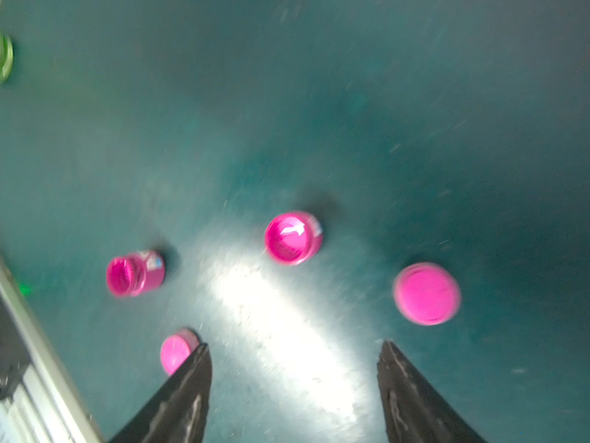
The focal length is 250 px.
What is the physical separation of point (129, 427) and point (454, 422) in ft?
0.268

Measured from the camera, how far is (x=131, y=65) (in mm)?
255

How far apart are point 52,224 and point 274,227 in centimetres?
29.7

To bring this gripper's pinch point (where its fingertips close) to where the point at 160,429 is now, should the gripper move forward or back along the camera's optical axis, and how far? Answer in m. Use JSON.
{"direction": "back", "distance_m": 0.025}

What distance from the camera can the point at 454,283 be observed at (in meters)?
0.161

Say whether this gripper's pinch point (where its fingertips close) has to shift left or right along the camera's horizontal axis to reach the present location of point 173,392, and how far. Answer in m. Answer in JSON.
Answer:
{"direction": "left", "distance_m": 0.037}

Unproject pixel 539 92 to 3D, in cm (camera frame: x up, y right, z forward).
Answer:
(7.2, 14.6, 15.0)

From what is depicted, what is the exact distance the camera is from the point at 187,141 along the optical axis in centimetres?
22.9

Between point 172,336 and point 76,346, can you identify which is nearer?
point 172,336

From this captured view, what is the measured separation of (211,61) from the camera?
0.734ft

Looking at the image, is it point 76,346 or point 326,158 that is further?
point 76,346

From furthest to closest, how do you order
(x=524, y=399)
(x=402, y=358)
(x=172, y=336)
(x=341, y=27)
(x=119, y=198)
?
1. (x=119, y=198)
2. (x=172, y=336)
3. (x=341, y=27)
4. (x=524, y=399)
5. (x=402, y=358)

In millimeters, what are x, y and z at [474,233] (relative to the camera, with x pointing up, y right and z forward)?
(-7, 112, 158)

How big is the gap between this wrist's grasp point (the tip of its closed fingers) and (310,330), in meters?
0.096

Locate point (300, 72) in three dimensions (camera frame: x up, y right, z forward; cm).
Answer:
(11.1, 0.4, 19.6)

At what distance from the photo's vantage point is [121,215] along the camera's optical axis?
25.2 centimetres

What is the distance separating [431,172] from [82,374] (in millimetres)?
378

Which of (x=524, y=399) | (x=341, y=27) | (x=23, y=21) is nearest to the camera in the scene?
(x=524, y=399)

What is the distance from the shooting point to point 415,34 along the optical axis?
0.172 metres

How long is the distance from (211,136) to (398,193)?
0.164 m

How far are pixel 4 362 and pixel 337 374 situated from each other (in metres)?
0.382

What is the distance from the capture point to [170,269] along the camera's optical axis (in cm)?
23.0

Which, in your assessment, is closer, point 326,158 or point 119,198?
point 326,158

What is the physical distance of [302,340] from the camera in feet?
0.621

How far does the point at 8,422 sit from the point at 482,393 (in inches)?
19.51

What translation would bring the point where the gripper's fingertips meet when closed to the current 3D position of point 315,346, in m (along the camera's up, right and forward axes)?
(-0.037, 0.017, 0.090)

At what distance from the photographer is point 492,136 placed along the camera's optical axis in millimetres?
157
